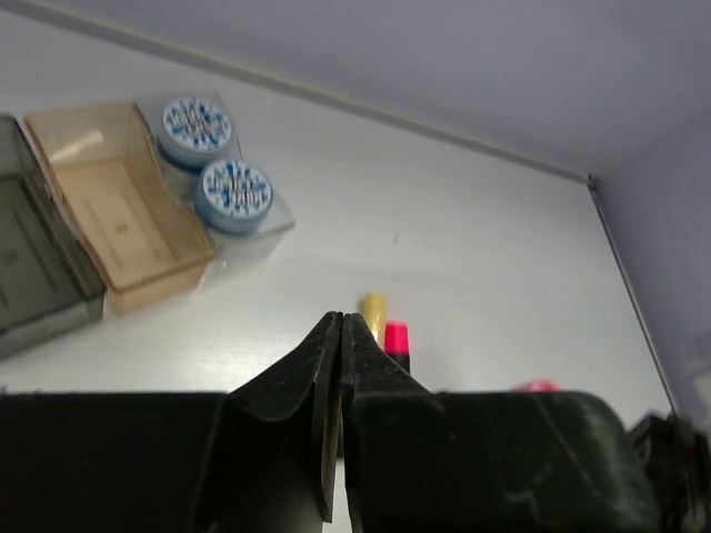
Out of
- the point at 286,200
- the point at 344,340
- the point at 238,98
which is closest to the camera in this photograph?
the point at 344,340

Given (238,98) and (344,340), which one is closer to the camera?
(344,340)

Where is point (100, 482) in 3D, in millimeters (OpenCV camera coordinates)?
(-18, 15, 30)

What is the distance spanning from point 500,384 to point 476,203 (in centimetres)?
27.2

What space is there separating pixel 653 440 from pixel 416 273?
0.32 meters

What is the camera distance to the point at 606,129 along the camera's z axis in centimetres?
74.6

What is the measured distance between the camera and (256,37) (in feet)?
1.76

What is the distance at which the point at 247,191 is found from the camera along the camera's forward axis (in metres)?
0.38

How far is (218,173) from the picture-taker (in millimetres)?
375

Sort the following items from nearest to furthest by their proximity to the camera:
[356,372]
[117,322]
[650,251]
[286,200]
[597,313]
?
[356,372]
[117,322]
[286,200]
[597,313]
[650,251]

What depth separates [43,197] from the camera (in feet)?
1.10

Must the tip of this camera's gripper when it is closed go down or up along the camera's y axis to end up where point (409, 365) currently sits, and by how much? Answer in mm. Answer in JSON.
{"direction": "down", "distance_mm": 81}

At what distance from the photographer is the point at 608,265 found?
0.76 meters

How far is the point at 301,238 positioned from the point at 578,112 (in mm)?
528

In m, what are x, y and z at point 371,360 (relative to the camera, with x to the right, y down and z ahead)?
(0.003, 0.020, 0.098)

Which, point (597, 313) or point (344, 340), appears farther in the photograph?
point (597, 313)

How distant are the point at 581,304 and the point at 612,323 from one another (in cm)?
7.0

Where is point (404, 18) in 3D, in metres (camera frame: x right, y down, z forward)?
(0.057, -0.315, 0.533)

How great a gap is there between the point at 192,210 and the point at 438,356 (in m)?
0.30

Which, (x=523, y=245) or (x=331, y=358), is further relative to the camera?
(x=523, y=245)

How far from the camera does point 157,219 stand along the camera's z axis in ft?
1.31

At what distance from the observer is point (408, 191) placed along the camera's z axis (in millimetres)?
592

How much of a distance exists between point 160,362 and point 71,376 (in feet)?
0.20

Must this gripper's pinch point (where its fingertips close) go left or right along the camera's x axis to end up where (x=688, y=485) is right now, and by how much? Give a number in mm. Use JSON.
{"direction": "right", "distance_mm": 176}

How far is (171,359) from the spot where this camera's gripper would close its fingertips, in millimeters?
267

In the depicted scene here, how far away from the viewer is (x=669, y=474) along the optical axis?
0.749 ft

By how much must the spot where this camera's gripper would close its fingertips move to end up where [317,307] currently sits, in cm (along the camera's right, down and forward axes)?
(-3.7, 1.9, 29.9)
